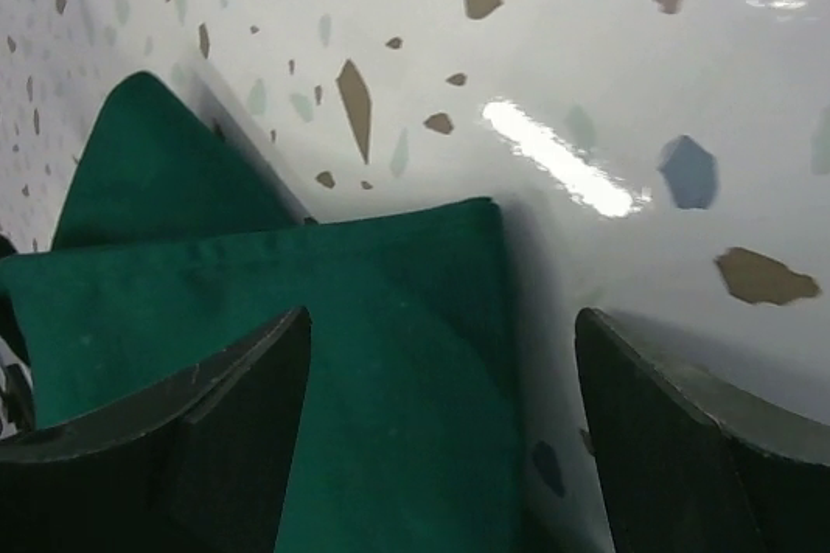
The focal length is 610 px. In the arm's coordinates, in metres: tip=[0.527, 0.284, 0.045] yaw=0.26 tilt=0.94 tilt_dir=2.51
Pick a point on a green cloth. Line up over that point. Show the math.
Green cloth: pixel (401, 511)
Where the gripper would land: (471, 311)
Offset right in the image ≈ -0.007 m
Offset up in the image ≈ -0.051 m
Image right, in the arm's axes = (cos(yaw), sin(yaw)) = (cos(0.26), sin(0.26)) = (0.966, 0.257)
Image up, in the arm's axes = (-sin(yaw), cos(yaw)) = (-0.257, 0.966)
Move = offset right × image right + offset up × image up = -0.007 × (0.966, 0.257) + (-0.051) × (-0.257, 0.966) = (0.006, -0.051) m
Goal = tip + move = (0.527, 0.284) + (0.006, -0.051) = (0.533, 0.233) m
Length of the move = √(0.006² + (-0.051)²) = 0.051 m
Lined up before the move (within 0.02 m)? 0.051 ≥ 0.02, so no
